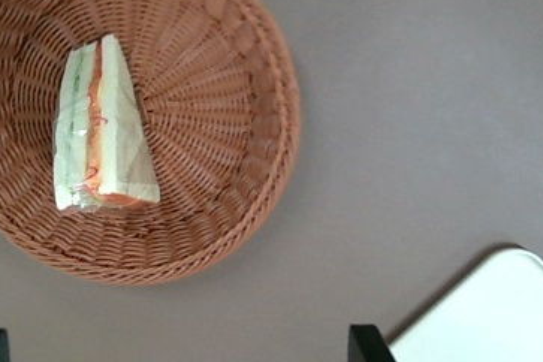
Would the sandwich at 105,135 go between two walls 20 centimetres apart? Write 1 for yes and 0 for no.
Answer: 1
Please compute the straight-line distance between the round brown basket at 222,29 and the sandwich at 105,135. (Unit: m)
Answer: Best guess: 0.142 metres.
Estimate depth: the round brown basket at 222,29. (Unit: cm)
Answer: I'd say 50.9 centimetres.
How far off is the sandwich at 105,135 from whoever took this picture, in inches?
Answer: That's 17.6 inches.
